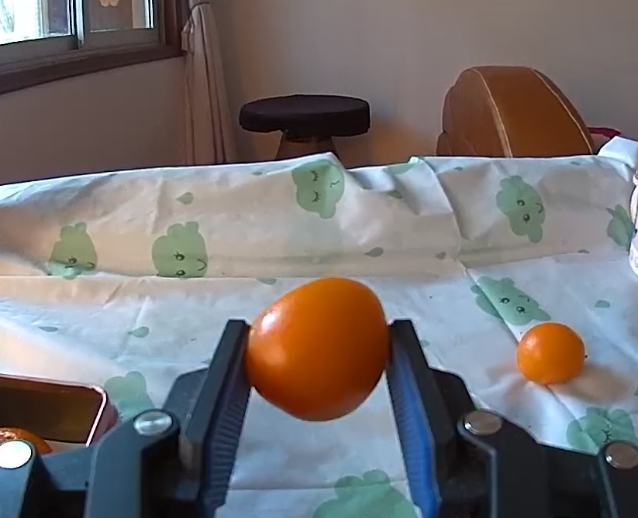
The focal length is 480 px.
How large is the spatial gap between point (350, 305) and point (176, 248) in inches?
10.60

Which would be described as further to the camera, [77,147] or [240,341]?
[77,147]

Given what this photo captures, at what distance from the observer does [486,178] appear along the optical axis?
398 mm

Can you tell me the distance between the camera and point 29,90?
123.3cm

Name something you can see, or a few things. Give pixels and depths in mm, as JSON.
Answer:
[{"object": "small orange", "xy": [550, 352], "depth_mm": 231}]

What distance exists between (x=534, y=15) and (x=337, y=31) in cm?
104.3

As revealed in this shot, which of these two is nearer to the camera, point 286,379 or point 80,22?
point 286,379

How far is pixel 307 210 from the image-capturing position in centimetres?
37.5

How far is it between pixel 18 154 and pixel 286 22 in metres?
1.59

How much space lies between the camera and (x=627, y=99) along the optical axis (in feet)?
6.75

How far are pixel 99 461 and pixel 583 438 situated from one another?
0.22 m

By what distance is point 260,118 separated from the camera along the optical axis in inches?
78.02

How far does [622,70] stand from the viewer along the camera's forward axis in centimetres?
200.0

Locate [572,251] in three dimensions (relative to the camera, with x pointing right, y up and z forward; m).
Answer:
(0.222, 0.003, 0.374)

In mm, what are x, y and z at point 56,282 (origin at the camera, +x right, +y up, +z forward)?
(-198, -21, 321)

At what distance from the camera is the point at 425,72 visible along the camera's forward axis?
2259 millimetres

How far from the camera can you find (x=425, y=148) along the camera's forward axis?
2.43m

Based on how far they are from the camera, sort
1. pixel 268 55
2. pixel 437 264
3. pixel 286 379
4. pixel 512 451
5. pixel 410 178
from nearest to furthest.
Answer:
pixel 512 451, pixel 286 379, pixel 437 264, pixel 410 178, pixel 268 55
